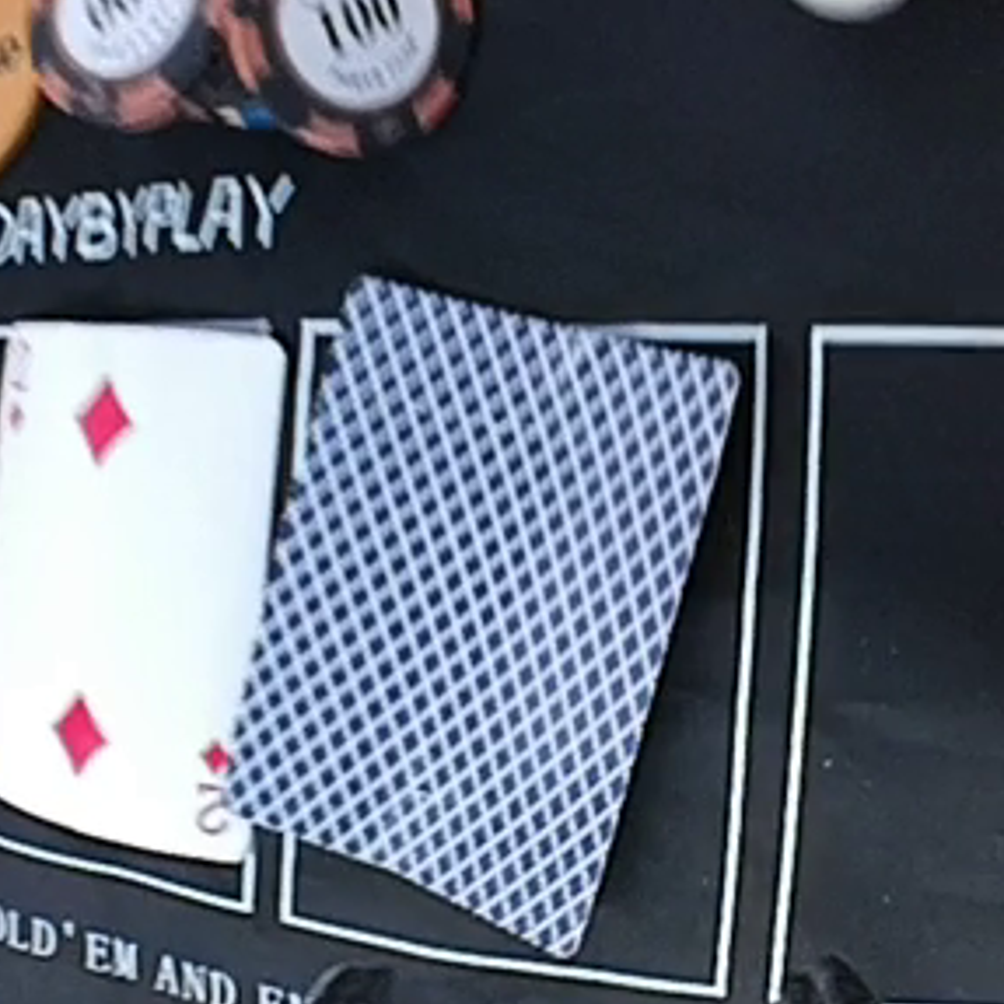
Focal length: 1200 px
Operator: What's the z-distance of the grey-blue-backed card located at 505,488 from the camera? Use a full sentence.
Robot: The grey-blue-backed card located at 505,488 lies at roughly 0.169 m from the camera.
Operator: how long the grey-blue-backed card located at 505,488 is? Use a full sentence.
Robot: The longest visible dimension of the grey-blue-backed card located at 505,488 is 0.085 m.
